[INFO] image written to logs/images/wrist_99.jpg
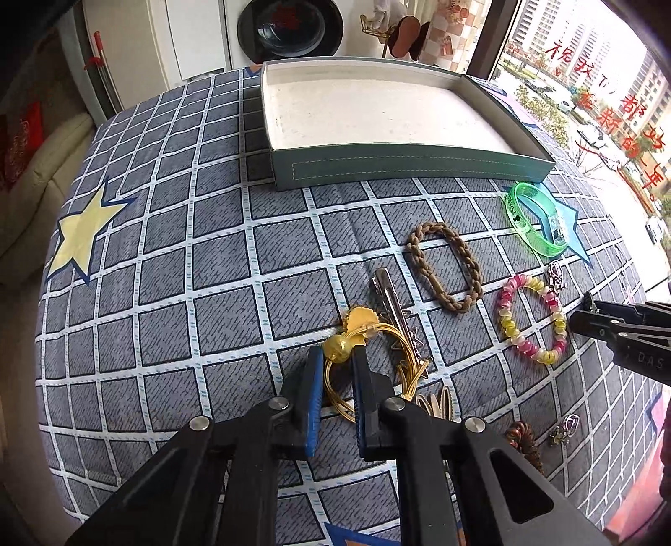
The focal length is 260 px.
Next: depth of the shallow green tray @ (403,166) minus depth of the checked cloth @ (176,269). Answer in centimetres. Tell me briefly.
About 3 centimetres.
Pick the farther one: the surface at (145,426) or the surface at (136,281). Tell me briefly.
The farther one is the surface at (136,281).
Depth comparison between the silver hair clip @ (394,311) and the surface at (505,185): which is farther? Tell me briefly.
The surface at (505,185).
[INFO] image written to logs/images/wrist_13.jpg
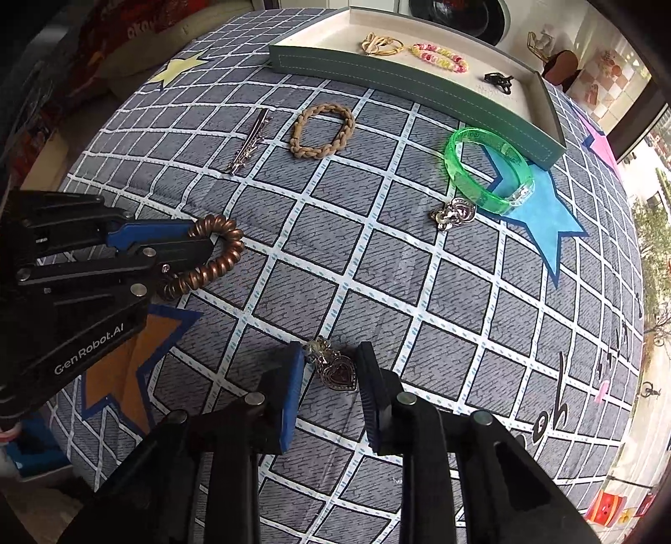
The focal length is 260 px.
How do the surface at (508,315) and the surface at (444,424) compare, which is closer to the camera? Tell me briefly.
The surface at (444,424) is nearer.
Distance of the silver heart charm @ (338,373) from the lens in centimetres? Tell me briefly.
The silver heart charm @ (338,373) sits about 12 centimetres away.
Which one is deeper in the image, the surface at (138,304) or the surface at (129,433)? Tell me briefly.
The surface at (129,433) is further away.
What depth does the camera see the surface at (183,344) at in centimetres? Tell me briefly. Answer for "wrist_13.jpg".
Somewhere near 13 centimetres.
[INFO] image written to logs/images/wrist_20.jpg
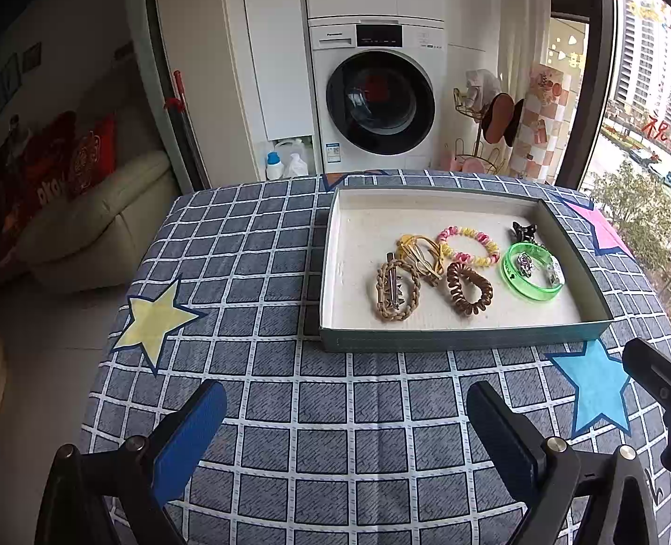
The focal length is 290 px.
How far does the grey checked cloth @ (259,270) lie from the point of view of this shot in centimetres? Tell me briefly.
The camera is 31 centimetres from the grey checked cloth @ (259,270).
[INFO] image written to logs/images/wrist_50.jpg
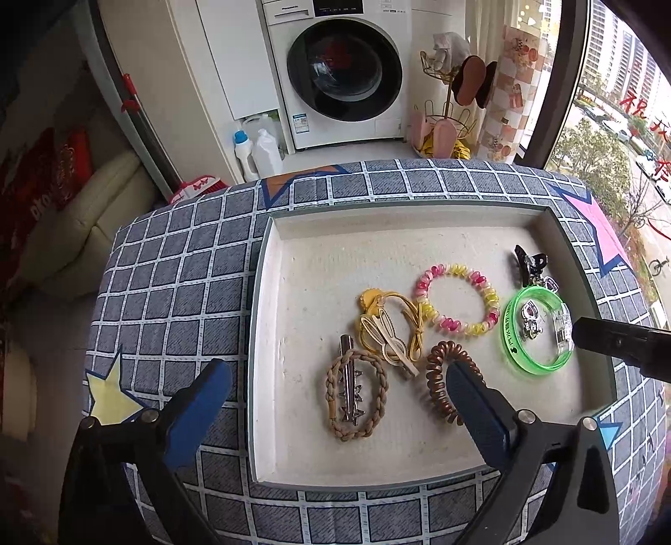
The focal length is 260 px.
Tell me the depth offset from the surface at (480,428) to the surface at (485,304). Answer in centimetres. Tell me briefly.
It's 12 centimetres deeper.
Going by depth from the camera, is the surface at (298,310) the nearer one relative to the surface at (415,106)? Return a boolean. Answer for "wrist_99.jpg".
true
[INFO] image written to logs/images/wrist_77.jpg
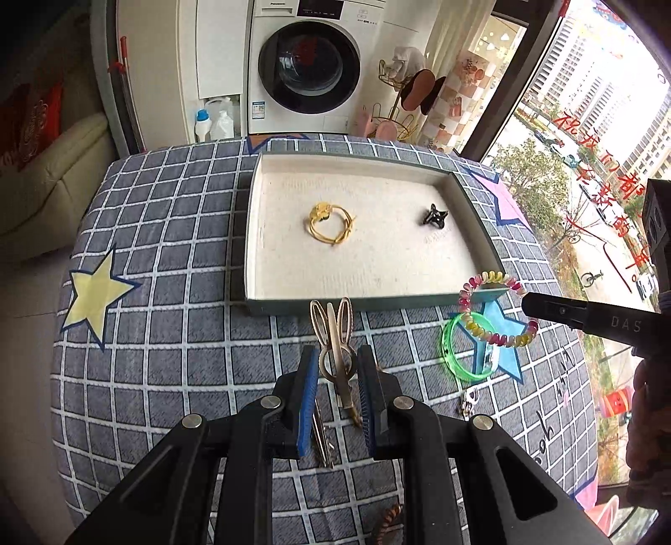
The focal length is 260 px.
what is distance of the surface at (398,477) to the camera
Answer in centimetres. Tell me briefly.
Somewhere near 18 centimetres.
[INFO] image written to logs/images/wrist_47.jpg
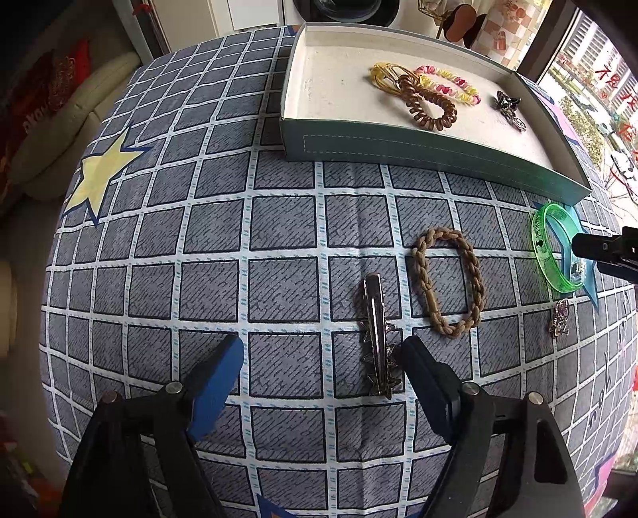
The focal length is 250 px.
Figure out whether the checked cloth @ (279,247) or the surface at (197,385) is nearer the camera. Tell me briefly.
Looks like the surface at (197,385).
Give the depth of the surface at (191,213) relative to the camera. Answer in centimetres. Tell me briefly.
Estimated at 14 centimetres.
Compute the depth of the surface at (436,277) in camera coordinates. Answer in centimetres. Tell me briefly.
Close to 13 centimetres.
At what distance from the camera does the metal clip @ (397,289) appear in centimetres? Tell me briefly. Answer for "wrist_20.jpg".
It's about 27 centimetres away.
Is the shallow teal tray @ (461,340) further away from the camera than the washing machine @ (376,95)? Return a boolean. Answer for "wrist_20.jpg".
false
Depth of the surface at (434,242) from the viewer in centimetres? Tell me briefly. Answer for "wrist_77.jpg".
Around 31 centimetres.
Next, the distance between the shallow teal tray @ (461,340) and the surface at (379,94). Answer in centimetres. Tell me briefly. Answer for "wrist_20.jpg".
Close to 120 centimetres.
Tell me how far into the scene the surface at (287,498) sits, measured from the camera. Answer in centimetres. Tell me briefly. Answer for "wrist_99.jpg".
Close to 10 centimetres.
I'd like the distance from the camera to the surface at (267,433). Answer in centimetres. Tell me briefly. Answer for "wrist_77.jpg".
It's about 6 centimetres away.
